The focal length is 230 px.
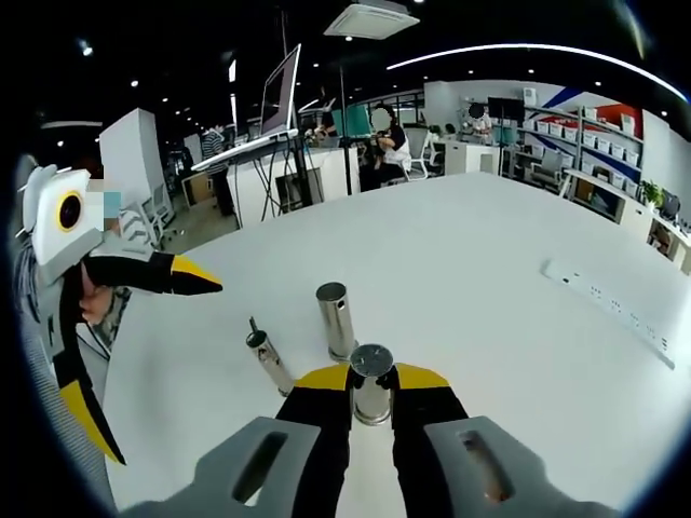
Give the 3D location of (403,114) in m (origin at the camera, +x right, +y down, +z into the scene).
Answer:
(1.052, -3.611, 4.615)

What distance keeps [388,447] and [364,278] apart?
7.03 inches

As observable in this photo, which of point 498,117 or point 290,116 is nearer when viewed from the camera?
point 290,116

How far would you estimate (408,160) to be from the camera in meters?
2.106

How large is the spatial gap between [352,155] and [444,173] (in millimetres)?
1870

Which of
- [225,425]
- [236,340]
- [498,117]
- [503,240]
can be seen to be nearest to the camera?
[225,425]

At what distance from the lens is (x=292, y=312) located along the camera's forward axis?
21.8cm

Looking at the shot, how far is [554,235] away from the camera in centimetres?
31.2

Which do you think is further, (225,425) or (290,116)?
(290,116)

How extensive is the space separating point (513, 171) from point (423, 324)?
5091 mm

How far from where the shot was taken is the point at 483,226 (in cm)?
35.4

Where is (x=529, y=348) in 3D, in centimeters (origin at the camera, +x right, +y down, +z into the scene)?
(14.9, 7.4, 14.9)

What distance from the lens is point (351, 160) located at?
1929mm

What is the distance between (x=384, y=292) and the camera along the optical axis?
233 mm

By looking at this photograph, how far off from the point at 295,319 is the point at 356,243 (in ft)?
0.518

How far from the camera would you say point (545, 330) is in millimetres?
159

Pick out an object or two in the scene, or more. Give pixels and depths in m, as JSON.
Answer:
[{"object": "held pin", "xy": [371, 379], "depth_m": 0.094}]

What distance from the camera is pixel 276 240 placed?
36.1cm
